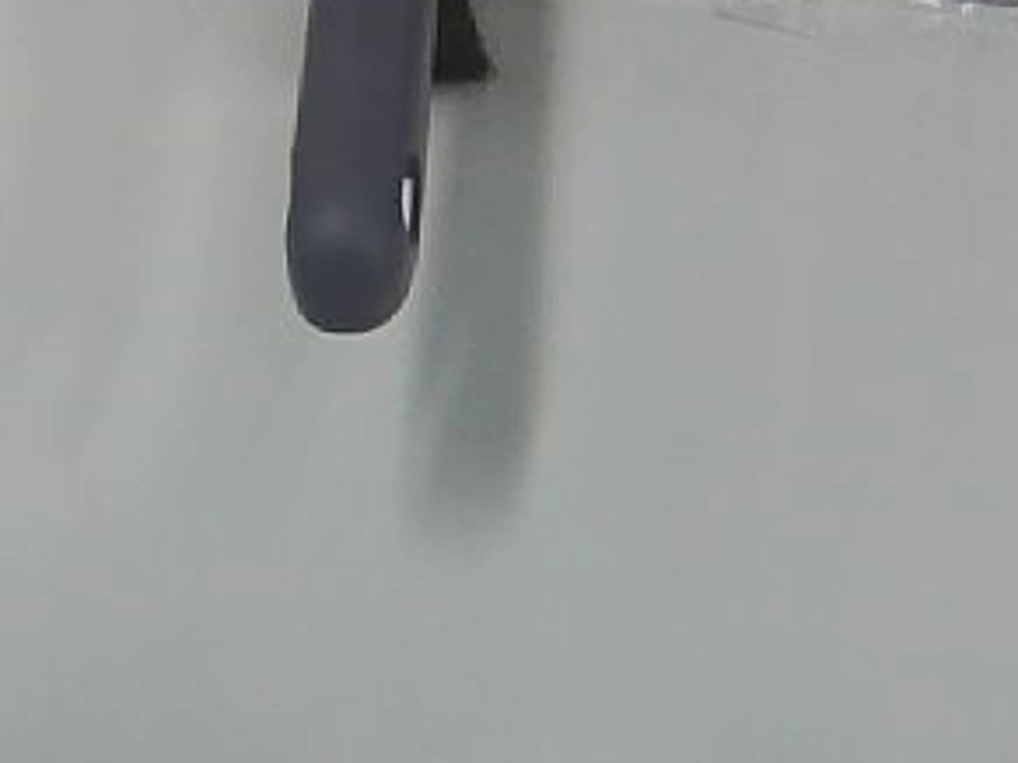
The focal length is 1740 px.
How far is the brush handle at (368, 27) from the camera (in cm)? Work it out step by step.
Actual size ≈ 2.7 cm
Edge pixels: (309, 21), (435, 34)
Size in pixels = sqrt((435 - 309)^2 + (34 - 21)^2) = 127 px
Depth = focal length * actual size / size in pixels = 1740 * 2.7 / 127 = 37.0 cm
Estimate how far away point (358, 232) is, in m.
0.35
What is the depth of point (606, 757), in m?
0.39
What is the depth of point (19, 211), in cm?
50.3
